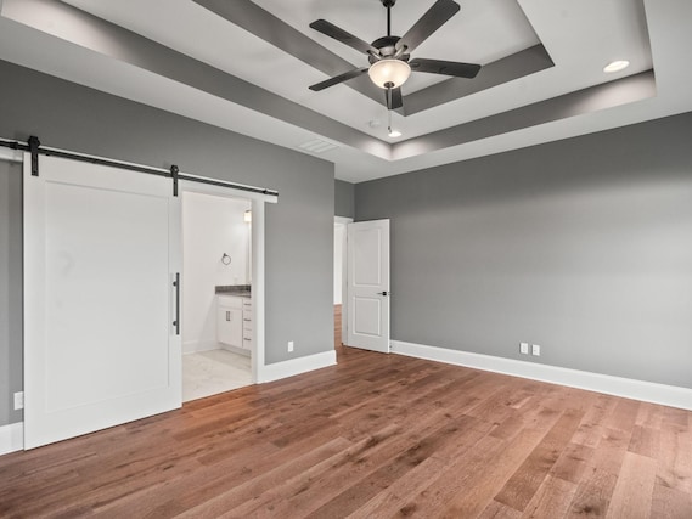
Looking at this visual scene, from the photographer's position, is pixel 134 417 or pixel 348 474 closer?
pixel 348 474

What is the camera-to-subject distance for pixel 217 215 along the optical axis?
6.29 metres

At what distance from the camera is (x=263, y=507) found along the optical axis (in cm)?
206

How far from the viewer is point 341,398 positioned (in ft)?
12.5

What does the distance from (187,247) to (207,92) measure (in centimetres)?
332

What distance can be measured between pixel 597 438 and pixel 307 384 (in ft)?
9.33

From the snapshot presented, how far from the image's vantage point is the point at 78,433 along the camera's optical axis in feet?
9.65

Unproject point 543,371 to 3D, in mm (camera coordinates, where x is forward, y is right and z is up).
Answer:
(4370, 2417, -1371)

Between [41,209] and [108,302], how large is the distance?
883 mm

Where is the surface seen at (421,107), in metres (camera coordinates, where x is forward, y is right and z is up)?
(4.00, 0.85, 1.70)

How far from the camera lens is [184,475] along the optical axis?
2.38 m

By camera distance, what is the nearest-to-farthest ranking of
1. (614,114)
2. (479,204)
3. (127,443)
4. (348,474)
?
(348,474) → (127,443) → (614,114) → (479,204)

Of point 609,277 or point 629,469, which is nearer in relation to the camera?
point 629,469

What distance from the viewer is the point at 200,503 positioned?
6.88 ft

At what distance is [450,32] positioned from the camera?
9.70ft

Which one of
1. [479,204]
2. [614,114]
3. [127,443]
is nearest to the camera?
[127,443]

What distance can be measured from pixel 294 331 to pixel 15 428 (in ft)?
8.84

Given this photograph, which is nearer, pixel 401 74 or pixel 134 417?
pixel 401 74

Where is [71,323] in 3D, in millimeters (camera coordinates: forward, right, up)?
(2950, -2248, -527)

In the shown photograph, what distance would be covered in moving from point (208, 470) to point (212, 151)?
9.91 ft

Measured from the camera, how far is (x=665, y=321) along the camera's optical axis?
3653mm

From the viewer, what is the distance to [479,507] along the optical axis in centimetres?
207

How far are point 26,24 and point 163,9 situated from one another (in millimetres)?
827
